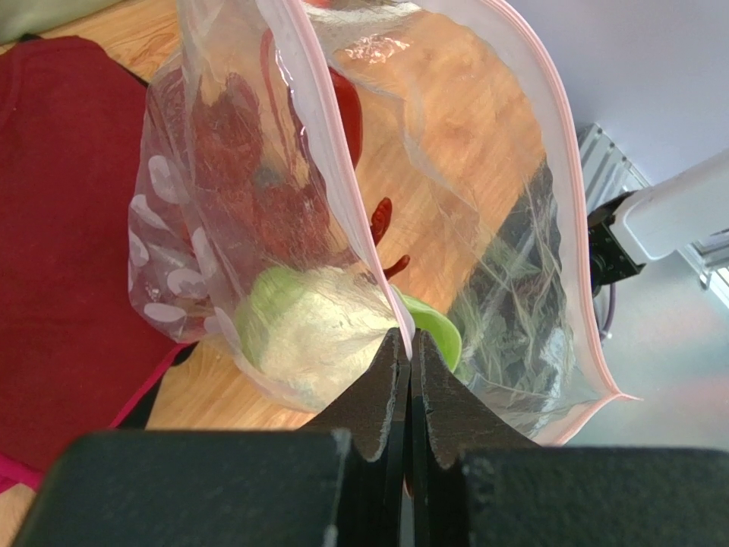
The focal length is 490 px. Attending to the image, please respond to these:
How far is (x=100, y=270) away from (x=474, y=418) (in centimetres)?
34.2

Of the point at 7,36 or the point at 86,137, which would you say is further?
the point at 7,36

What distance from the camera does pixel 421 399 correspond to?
9.2 cm

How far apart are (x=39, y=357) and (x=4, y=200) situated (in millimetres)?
107

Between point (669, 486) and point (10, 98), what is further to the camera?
point (10, 98)

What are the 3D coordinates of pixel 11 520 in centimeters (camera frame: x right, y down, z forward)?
(-22.5, 15.8, 33.5)

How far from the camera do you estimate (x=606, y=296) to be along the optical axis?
2.018 ft

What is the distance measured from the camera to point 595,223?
17.90 inches

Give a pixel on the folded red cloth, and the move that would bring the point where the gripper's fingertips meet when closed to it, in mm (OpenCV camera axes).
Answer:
(23, 205), offset (-240, -66, 201)

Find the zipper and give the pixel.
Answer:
(345, 171)

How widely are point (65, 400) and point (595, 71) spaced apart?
71.4 centimetres

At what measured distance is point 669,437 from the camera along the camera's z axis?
23.64 inches

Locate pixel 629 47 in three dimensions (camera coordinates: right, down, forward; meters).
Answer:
(0.350, -0.299, 0.618)

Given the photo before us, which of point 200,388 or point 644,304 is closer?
point 200,388

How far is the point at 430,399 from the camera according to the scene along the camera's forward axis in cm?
9.1

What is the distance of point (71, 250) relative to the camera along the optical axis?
355mm

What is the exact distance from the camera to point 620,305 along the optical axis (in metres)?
0.630

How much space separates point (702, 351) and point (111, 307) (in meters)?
0.750

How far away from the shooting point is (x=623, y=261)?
17.47 inches
